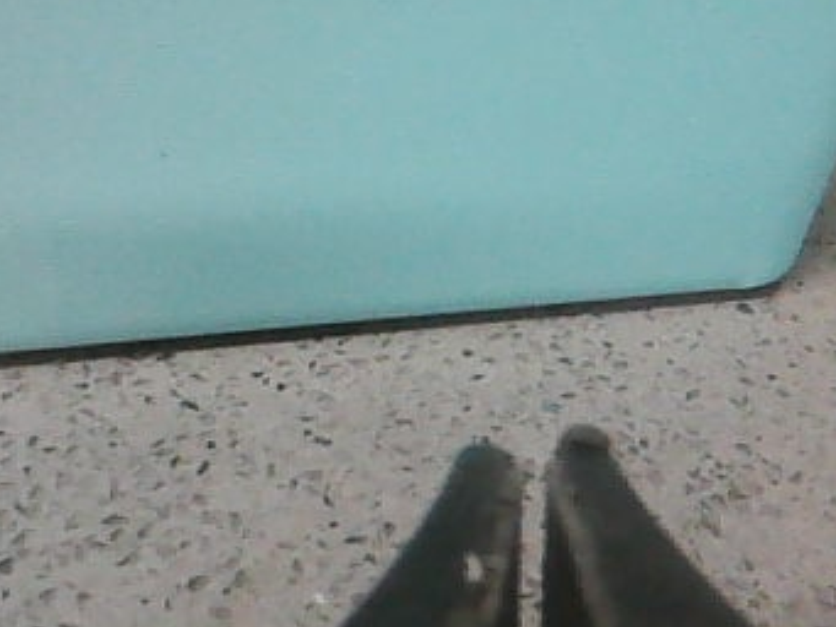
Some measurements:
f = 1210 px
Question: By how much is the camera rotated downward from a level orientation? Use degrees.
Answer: 39

